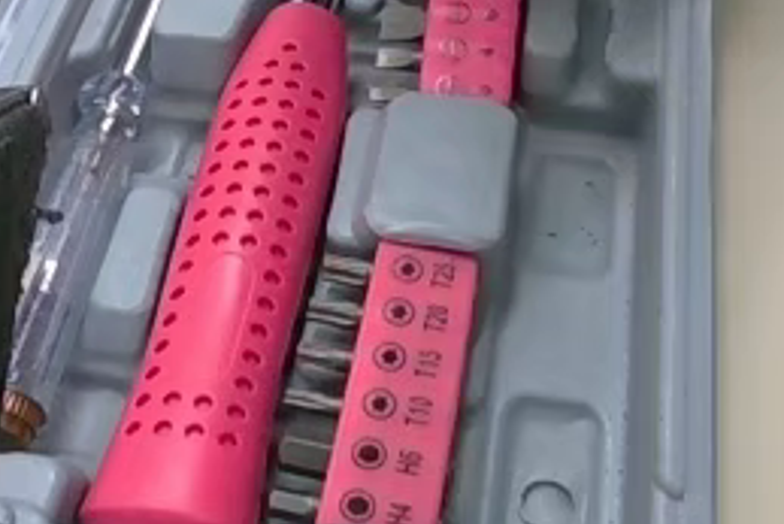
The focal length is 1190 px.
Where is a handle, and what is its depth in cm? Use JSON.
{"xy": [180, 483], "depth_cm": 15.0}
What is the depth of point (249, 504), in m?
0.154
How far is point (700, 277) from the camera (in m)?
0.177
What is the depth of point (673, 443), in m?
0.159
